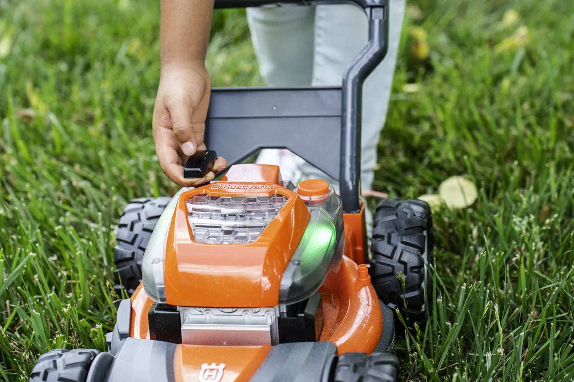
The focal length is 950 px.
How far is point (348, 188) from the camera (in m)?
0.930
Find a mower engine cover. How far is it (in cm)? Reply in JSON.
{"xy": [243, 243], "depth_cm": 77.3}
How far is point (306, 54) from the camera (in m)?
1.234
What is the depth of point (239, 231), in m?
0.797
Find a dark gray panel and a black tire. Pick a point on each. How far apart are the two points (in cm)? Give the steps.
Dark gray panel: pixel (279, 136), depth ≈ 97.2 cm
Black tire: pixel (403, 257), depth ≈ 90.3 cm
Gap across the image ≈ 16.8 cm
Depth gap = 97.2 - 90.3 = 6.9 cm
Total distance = sqrt(gap across the image^2 + depth gap^2) = sqrt(16.8^2 + 6.9^2) = 18.2 cm
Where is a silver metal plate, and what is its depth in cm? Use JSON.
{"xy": [229, 326], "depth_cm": 77.5}
